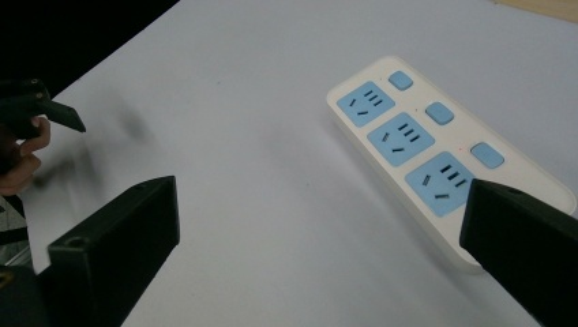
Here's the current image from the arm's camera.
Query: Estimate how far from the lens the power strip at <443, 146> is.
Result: I'd say 19.3 cm.
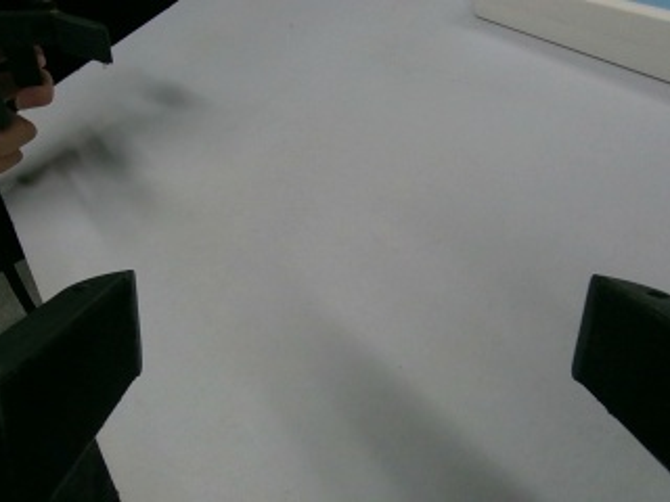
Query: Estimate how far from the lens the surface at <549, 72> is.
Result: I'd say 23.7 cm.
